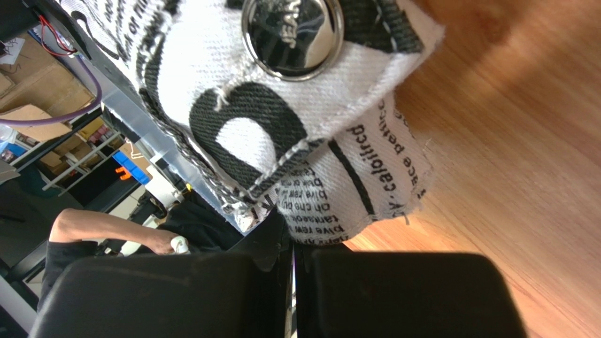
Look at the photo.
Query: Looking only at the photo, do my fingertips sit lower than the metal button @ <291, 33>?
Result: Yes
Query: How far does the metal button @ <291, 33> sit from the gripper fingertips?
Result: Approx. 105 millimetres
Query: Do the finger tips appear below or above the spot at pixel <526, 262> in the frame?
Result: Above
